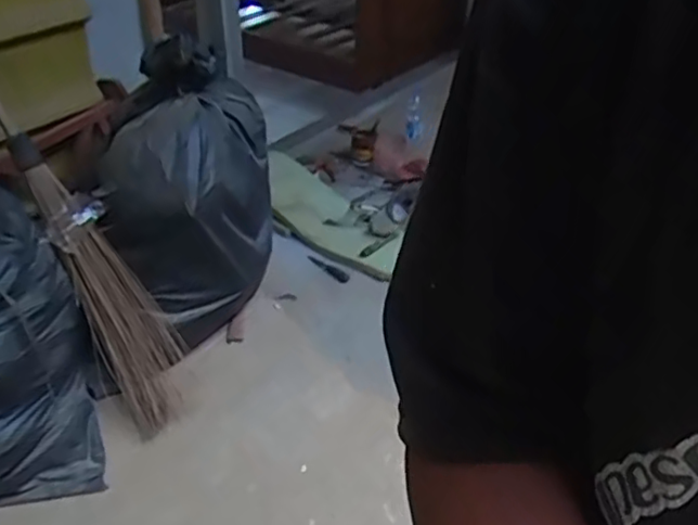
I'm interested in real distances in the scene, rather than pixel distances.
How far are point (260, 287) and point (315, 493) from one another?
0.62 m

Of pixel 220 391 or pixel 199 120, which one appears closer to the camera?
pixel 199 120

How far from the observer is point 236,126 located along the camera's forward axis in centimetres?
151.9

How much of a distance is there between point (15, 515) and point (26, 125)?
0.83 m

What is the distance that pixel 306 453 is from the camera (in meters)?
1.61

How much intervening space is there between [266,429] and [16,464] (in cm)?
53.4

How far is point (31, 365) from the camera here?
1.45 metres

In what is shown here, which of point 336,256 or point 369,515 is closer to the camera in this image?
point 369,515

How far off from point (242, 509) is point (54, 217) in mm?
741

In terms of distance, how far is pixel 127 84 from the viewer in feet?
5.49

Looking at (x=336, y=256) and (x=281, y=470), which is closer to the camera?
(x=281, y=470)

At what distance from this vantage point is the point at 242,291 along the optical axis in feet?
5.93

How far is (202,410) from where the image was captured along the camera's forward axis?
1.68 m

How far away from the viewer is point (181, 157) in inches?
57.90

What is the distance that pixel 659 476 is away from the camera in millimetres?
228

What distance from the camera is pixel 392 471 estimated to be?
1579 mm

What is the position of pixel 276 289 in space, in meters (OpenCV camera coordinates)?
(-0.204, 0.075, 2.009)

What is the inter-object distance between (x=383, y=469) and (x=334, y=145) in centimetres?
154.6

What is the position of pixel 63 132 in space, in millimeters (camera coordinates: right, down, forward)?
(-719, -326, 1782)

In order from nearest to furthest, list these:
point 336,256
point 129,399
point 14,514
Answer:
point 14,514 < point 129,399 < point 336,256

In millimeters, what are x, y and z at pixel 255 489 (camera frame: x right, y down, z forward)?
(-206, 500, 1558)

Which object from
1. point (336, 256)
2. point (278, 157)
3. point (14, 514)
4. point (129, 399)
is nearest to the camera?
point (14, 514)

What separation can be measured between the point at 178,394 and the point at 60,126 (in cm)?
72.2
